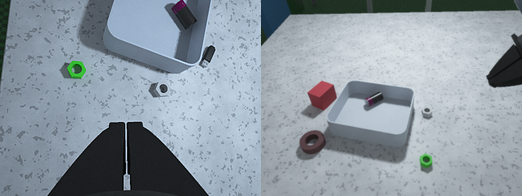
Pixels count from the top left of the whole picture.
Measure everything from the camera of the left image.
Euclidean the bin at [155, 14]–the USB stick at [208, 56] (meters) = 0.13
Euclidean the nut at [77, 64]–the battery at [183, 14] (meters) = 0.22
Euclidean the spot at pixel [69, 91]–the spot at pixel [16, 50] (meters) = 0.10
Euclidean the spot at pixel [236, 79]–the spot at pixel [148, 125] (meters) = 0.22
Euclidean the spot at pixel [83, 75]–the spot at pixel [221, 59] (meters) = 0.28
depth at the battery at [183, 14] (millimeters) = 367
